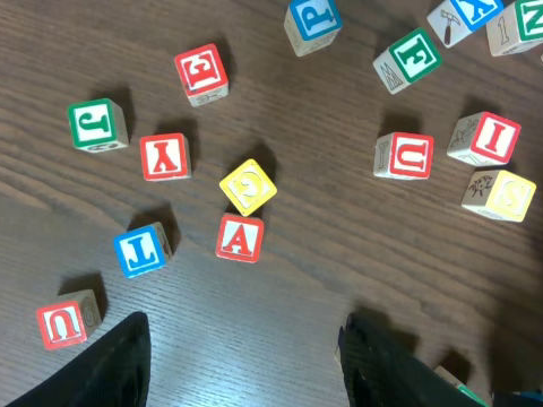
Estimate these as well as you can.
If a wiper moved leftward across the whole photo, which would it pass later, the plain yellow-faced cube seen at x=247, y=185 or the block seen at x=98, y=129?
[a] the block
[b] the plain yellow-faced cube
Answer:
a
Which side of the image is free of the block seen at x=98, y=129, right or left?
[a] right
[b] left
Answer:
a
